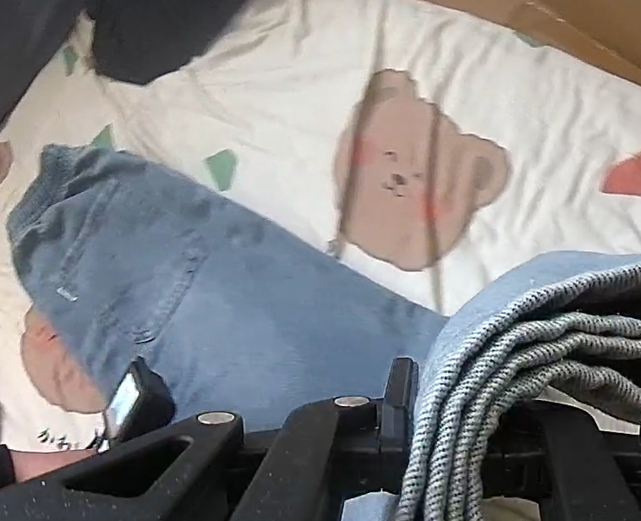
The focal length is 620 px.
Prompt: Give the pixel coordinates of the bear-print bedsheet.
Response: (533, 126)

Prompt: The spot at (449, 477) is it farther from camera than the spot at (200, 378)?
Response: No

